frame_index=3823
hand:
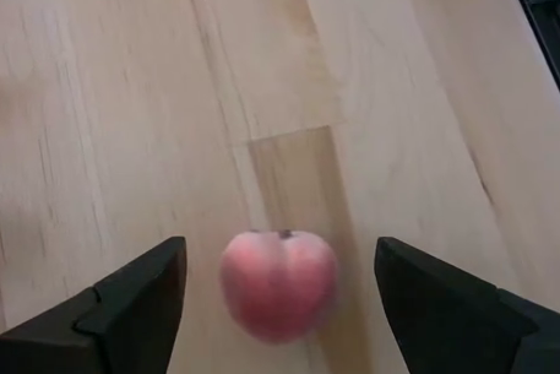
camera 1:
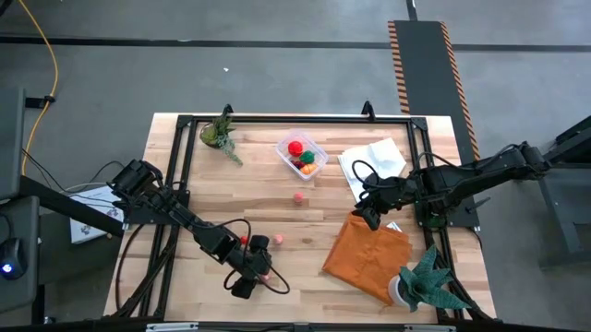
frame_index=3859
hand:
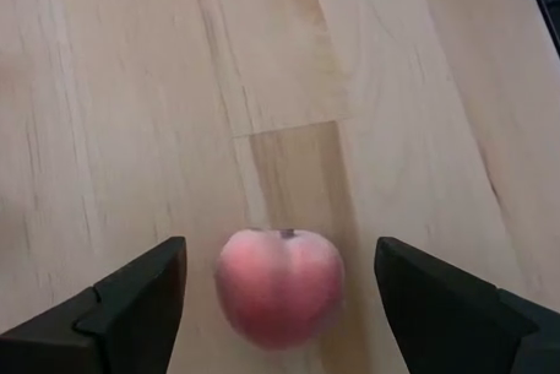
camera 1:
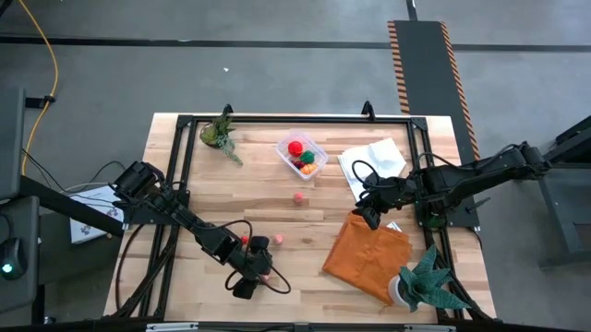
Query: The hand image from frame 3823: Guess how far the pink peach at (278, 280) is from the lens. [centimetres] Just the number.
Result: 11
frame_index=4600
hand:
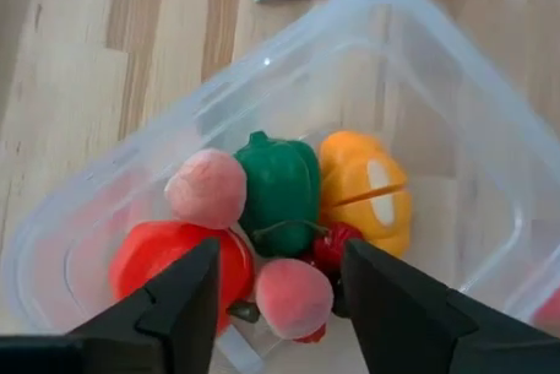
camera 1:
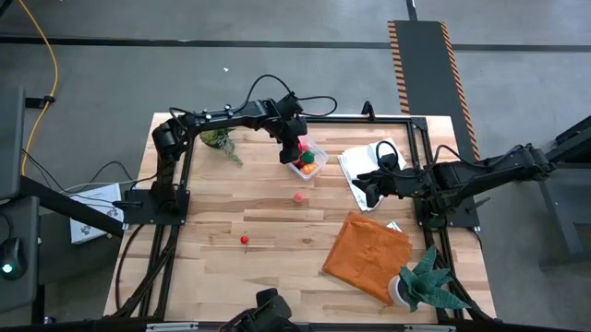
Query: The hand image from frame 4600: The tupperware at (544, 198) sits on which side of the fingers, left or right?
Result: right
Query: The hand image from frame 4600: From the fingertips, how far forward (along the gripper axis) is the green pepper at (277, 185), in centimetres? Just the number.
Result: 6
